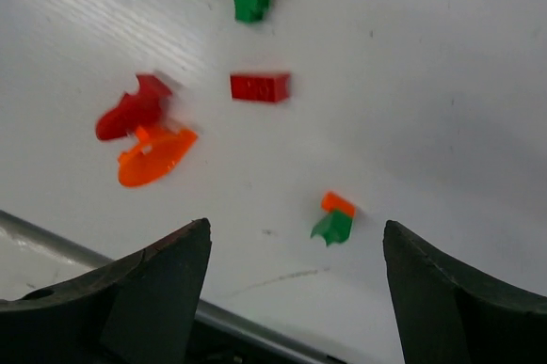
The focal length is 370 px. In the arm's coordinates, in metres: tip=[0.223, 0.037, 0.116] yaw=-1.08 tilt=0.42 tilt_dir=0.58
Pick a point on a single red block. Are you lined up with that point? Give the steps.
Single red block: pixel (261, 86)
Going straight down, the gripper lands at: (309, 137)
Offset right in the picture ≈ -0.028 m
Offset up in the picture ≈ 0.037 m
Picture right, in the arm's axes = (cos(yaw), sin(yaw)) = (cos(-1.08), sin(-1.08)) = (0.471, -0.882)
Picture up, in the arm's axes = (-sin(yaw), cos(yaw)) = (0.882, 0.471)
Move = offset right × picture right + offset up × picture up = -0.028 × (0.471, -0.882) + 0.037 × (0.882, 0.471) = (0.019, 0.042) m
Target = tip + move = (0.223, 0.037) + (0.019, 0.042) = (0.242, 0.079) m
Length of the move = √(0.019² + 0.042²) = 0.046 m
Lined up (within 0.02 m)? 0.046 ≥ 0.02, so no
